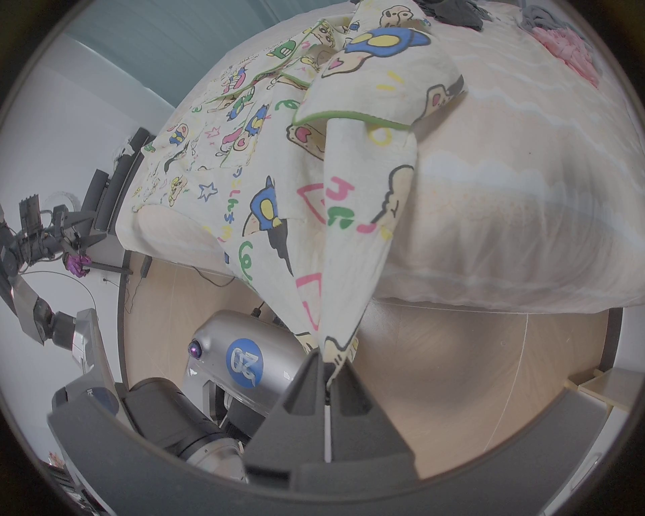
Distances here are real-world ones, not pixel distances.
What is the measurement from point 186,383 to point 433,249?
0.612 metres

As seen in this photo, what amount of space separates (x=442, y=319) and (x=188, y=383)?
0.717 m

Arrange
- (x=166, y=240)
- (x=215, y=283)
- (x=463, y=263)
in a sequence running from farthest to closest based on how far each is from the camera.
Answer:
(x=215, y=283)
(x=166, y=240)
(x=463, y=263)

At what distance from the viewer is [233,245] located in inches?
4.44

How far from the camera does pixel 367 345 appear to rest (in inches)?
17.54

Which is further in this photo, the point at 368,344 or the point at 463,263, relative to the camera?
the point at 368,344

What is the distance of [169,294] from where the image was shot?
2.803 feet

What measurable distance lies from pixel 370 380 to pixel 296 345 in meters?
0.283

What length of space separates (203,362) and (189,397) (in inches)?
6.74

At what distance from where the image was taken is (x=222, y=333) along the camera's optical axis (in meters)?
0.325

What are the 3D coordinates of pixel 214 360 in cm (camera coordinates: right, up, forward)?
(-23.3, -22.3, 30.5)

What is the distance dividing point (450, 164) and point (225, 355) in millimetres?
429

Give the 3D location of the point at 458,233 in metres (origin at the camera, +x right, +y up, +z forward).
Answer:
(0.070, 0.012, 0.074)

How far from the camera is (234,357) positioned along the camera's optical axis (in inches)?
11.46

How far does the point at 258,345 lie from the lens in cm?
29.3

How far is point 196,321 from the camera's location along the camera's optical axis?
2.315ft

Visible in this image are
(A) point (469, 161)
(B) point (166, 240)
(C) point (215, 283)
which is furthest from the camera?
(C) point (215, 283)

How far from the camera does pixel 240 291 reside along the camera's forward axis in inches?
25.85

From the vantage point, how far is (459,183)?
68mm

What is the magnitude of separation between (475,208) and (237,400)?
0.515 metres

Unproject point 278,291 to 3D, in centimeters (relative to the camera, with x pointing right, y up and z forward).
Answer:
(-2.6, -2.0, 10.1)

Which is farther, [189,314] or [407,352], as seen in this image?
[189,314]

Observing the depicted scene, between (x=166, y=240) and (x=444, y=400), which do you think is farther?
(x=444, y=400)
